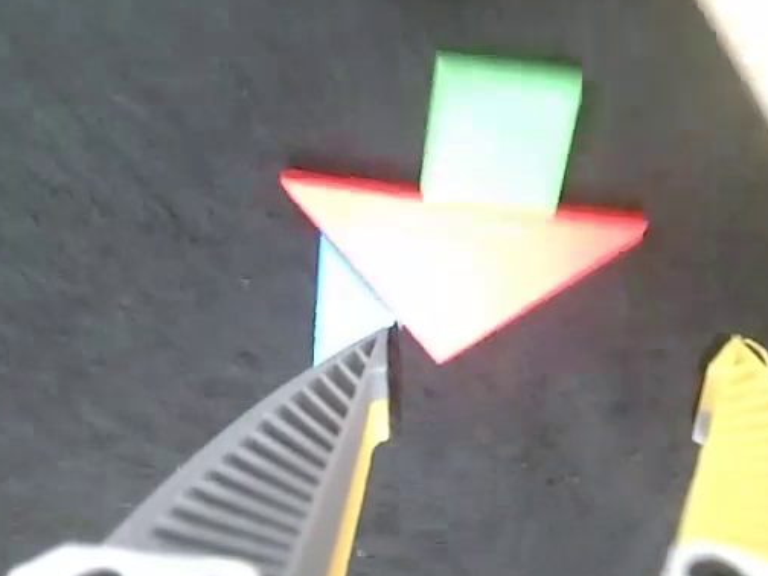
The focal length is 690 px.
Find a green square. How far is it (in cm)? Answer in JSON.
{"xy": [502, 128], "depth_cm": 16.3}
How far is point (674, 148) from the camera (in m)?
0.176
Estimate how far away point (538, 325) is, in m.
0.195
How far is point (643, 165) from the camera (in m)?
0.177
